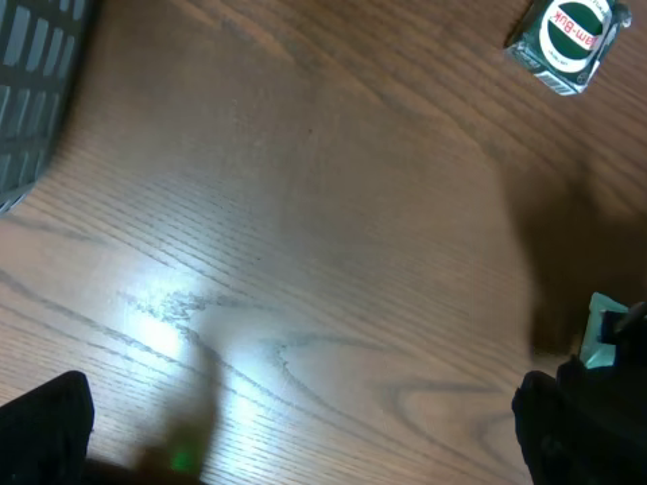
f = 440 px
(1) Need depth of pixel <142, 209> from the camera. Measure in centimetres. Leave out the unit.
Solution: 33.4
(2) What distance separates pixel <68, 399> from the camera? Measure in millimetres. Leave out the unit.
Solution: 86
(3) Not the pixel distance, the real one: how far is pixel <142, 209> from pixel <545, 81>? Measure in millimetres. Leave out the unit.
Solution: 328
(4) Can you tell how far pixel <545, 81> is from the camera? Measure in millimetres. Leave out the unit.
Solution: 345
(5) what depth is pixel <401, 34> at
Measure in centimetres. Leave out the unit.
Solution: 32.9
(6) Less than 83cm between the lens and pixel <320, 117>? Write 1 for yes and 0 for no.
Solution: 1
